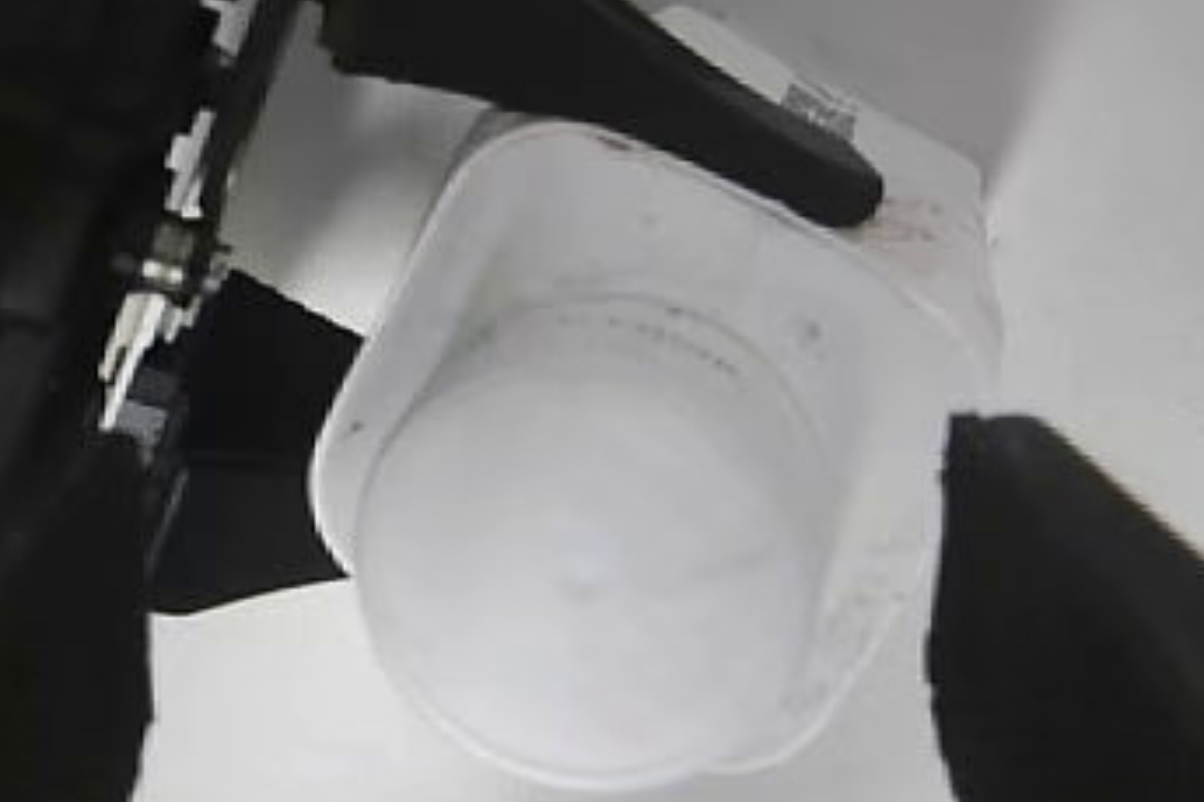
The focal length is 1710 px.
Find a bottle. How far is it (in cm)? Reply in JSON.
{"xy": [869, 257], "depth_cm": 16.3}
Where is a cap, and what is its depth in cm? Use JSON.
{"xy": [589, 548], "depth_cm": 13.9}
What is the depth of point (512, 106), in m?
0.182
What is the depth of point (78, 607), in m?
0.103
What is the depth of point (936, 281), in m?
0.172
